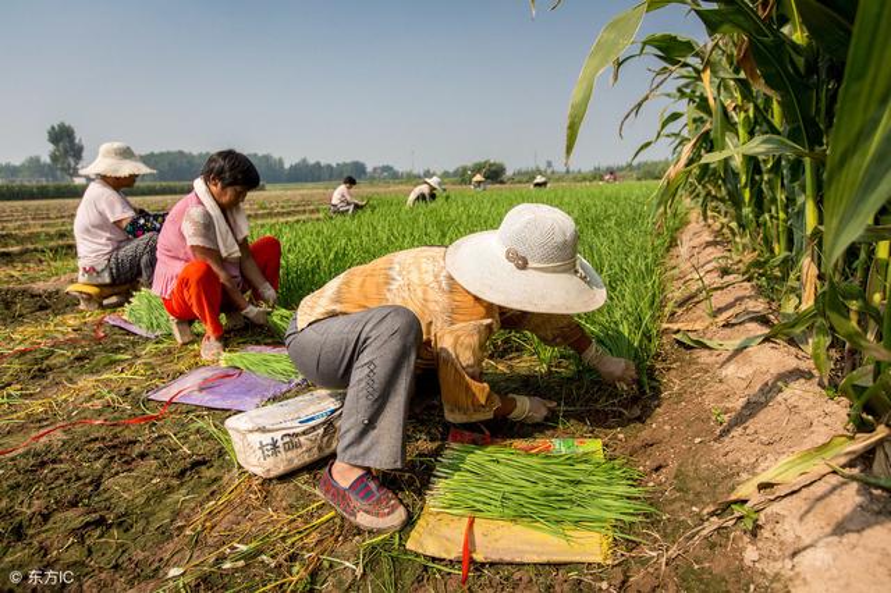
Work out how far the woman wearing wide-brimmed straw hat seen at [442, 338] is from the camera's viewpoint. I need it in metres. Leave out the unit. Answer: 1.420
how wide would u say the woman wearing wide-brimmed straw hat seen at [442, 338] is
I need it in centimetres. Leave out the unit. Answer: 46.2
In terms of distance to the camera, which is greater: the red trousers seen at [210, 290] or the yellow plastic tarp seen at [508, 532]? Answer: red trousers
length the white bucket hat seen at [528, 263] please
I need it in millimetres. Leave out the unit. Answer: 335
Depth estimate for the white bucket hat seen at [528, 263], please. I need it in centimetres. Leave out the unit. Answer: 135.5
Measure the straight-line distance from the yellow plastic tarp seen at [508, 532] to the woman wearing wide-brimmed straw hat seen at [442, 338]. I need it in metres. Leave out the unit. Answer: 0.430
